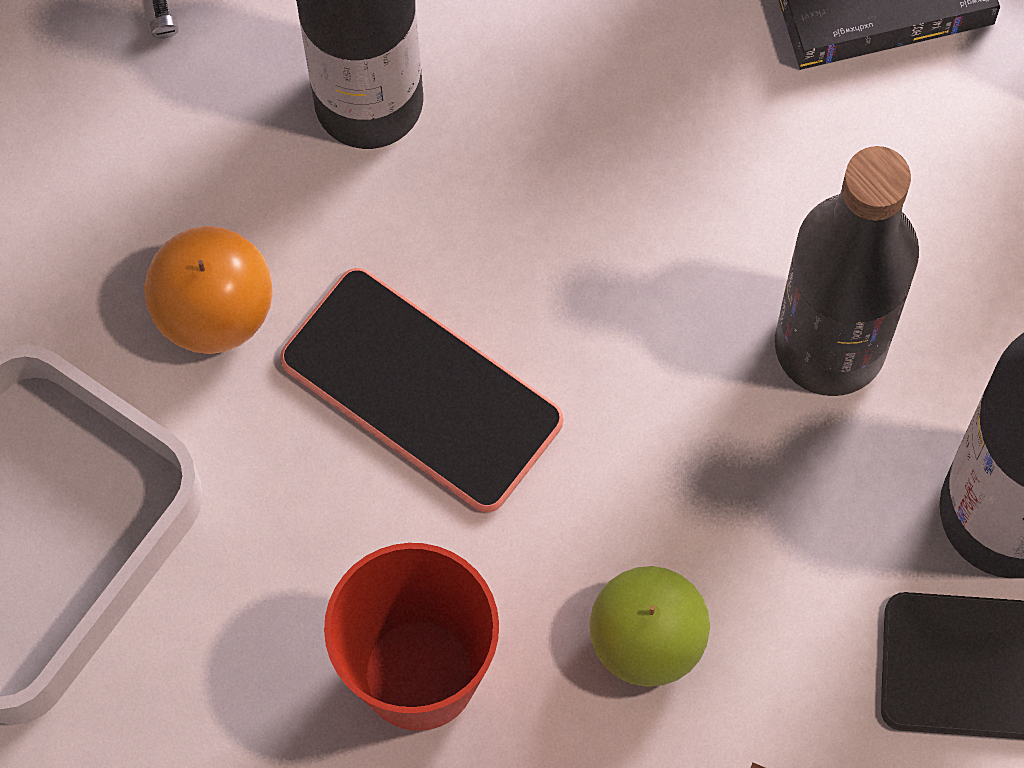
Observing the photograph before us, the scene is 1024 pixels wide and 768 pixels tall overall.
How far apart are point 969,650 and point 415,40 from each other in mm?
423

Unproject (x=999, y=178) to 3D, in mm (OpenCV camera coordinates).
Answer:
(263, -111, 1629)

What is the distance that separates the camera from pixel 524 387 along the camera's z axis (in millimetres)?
1584

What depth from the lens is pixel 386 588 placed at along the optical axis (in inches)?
59.00

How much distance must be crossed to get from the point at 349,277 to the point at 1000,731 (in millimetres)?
414

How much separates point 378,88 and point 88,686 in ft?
1.123

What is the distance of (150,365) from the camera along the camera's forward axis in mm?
1598

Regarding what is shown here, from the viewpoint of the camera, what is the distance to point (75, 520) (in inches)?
61.74

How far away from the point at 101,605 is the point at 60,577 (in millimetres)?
49

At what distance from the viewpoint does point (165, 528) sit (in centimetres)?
153.1

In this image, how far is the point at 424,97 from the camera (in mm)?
1646

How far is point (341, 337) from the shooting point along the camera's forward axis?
159.4cm

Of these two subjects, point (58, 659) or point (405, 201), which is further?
point (405, 201)

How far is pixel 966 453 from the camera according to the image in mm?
1472

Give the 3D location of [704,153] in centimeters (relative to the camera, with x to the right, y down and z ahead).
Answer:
(10.4, -12.5, 163.4)
